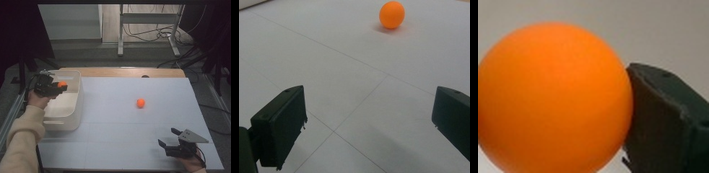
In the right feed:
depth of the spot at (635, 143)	10.8 centimetres
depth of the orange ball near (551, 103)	9.7 centimetres
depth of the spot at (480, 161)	23.9 centimetres
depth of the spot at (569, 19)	21.1 centimetres
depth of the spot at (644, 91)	10.5 centimetres
